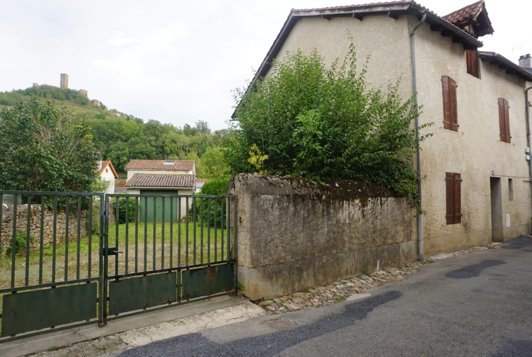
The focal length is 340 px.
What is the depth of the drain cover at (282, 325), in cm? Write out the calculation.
Edge pixels: (267, 324), (297, 324)
True span ≈ 39.5 cm
Apparent span = 297 − 267 = 30 px
Distance = focal length × true span ÷ apparent span = 340 × 39.5 ÷ 30 = 447.7 cm
